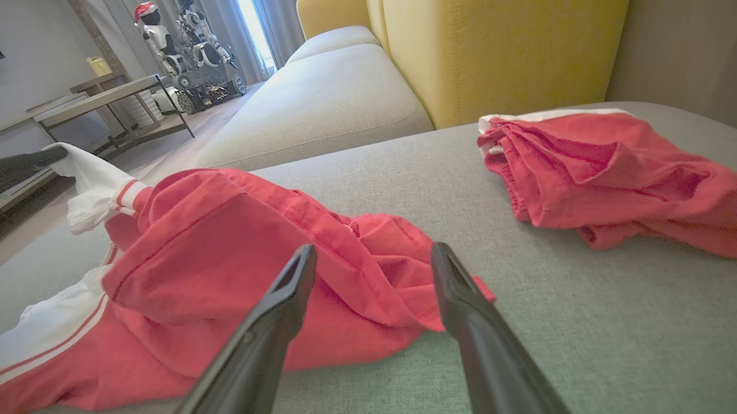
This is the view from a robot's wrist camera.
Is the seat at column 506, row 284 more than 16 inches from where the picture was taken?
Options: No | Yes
No
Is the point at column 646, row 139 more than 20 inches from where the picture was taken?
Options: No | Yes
No
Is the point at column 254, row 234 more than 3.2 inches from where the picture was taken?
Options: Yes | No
Yes
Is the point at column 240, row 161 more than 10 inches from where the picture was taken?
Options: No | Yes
Yes
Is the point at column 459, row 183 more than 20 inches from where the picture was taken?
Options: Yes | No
No
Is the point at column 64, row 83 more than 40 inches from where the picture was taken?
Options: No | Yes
Yes
